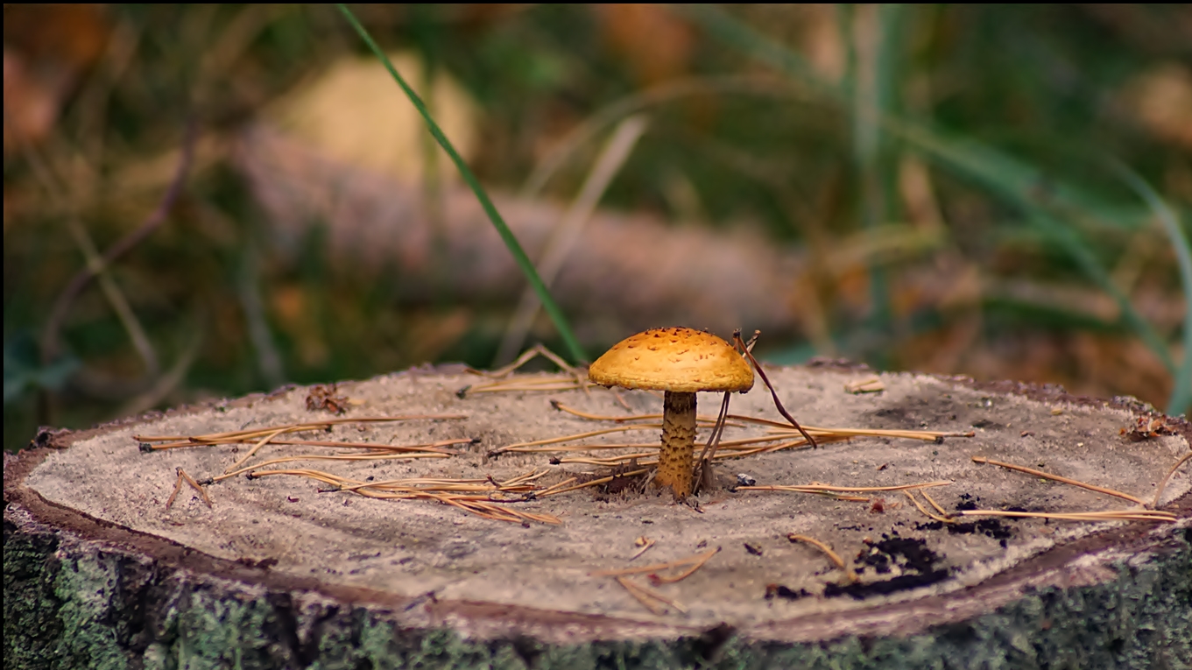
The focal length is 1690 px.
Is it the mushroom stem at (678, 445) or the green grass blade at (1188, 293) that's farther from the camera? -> green grass blade
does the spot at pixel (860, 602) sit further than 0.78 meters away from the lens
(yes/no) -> No.
